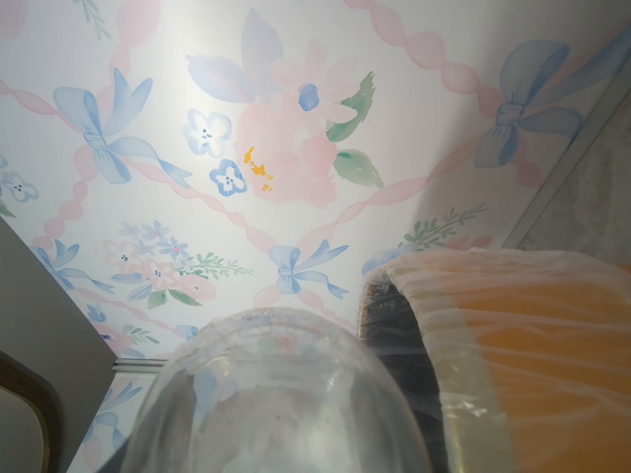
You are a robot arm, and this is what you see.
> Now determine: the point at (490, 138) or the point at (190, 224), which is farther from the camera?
point at (190, 224)
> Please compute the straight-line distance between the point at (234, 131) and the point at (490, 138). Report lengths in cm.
35.3
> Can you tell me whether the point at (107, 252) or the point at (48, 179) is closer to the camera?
point at (48, 179)
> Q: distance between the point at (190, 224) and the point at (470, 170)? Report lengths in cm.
47.2
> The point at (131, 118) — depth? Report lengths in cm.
36.7
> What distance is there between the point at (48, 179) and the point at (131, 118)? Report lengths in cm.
23.0
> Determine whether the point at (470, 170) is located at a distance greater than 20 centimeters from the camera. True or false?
True
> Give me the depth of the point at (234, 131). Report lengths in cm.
38.1
